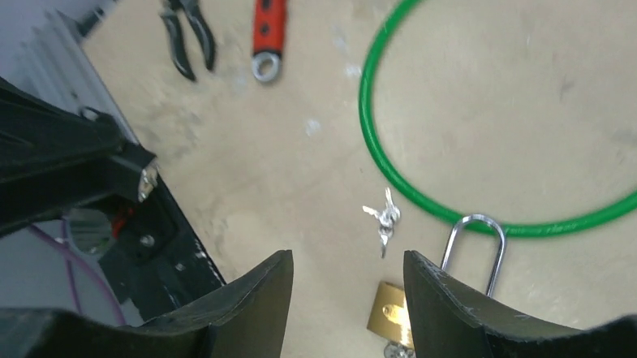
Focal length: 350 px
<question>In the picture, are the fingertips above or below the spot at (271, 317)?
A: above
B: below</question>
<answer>A</answer>
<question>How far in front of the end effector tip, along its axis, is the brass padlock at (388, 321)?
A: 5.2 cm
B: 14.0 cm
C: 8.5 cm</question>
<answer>A</answer>
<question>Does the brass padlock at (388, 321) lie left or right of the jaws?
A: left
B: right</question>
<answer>B</answer>
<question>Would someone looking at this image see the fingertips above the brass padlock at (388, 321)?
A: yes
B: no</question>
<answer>A</answer>
